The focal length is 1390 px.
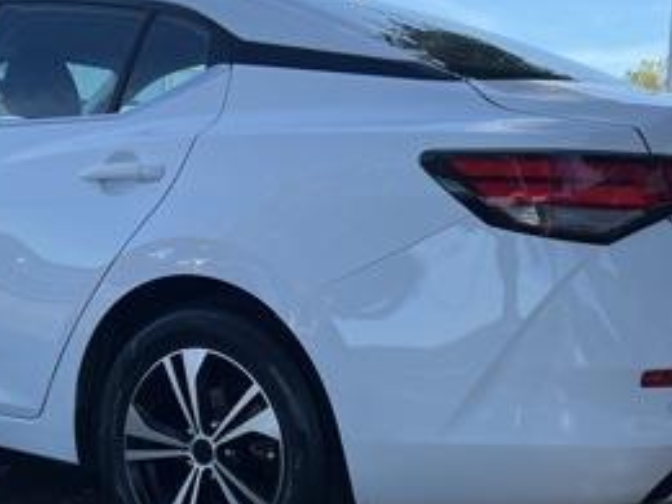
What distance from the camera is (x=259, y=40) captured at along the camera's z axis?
3879mm

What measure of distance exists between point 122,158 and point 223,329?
24.2 inches

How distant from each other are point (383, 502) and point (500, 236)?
2.40 feet

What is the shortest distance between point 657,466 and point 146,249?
4.76ft

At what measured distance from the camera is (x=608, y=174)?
10.8 ft

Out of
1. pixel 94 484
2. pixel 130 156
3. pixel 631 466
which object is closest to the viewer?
pixel 631 466

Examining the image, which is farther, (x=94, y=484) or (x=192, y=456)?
(x=94, y=484)

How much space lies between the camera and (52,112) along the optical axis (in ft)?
13.8

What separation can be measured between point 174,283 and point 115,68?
76 centimetres

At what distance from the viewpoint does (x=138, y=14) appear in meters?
4.18

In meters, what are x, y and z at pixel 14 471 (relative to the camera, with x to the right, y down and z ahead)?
(-1.20, 0.82, 5.11)

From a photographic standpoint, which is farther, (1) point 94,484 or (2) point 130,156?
(1) point 94,484

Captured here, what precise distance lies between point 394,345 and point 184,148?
0.86 metres

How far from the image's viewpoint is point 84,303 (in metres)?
3.90

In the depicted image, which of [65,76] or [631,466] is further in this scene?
[65,76]

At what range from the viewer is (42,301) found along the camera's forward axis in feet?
13.1

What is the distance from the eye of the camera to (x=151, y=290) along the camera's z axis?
3.82 metres

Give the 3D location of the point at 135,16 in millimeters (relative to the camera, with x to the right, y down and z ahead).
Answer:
(-605, -709, 4179)

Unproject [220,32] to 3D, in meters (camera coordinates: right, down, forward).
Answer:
(-0.33, -0.63, 3.96)

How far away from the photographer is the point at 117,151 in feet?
12.9

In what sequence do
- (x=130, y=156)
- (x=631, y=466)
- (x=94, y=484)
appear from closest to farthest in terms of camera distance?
(x=631, y=466)
(x=130, y=156)
(x=94, y=484)

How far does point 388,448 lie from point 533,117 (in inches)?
34.3

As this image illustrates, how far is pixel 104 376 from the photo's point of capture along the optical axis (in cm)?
395
